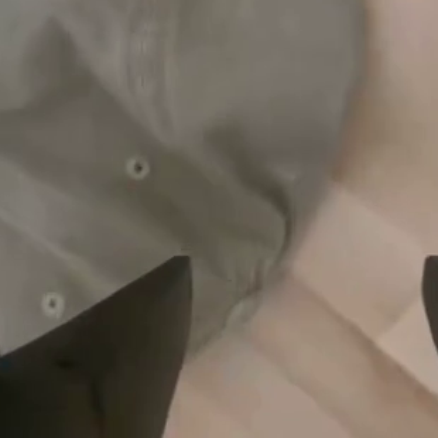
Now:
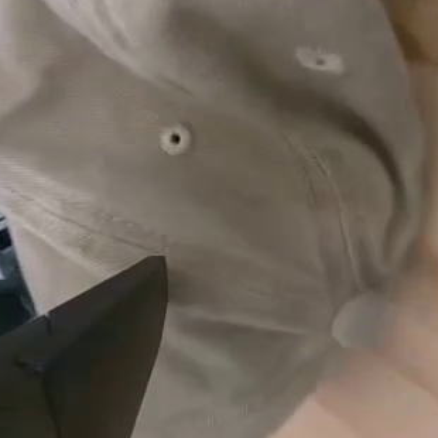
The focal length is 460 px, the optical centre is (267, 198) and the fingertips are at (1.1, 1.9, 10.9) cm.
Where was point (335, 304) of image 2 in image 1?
[236, 299]
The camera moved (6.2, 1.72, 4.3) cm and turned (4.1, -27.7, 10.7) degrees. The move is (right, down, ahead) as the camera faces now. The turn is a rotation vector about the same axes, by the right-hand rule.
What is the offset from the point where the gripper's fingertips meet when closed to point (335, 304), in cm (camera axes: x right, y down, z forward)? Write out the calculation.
Same point in image 1: (236, 299)
Lens distortion: small
Corrected for the turn = (236, 299) rotated by (-4.1, 27.7, -10.7) degrees = (497, 329)
Parallax in x = 497 − 335 = 162 px
Pixels from centre = 497 − 267 = 230 px
Depth = (focal length × move right − pixels from centre × move ahead) / parallax = (460 × 6.2 − 230 × 4.3) / 162 = (2852 − 989) / 162 = 1863 / 162 = 11.5 cm
Right of the camera = (x − centre x) × depth / focal length = (335 − 267) × 11.5 / 460 = 1.7 cm
Down from the camera = (y − centre y) × depth / focal length = (304 − 198) × 11.5 / 460 = 2.6 cm
From the fingertips = (right, down, depth) − fingertips = (1.7, 2.6, 11.5) − (1.1, 1.9, 10.9) = (0.6, 0.7, 0.6) cm
Between the fingers? yes
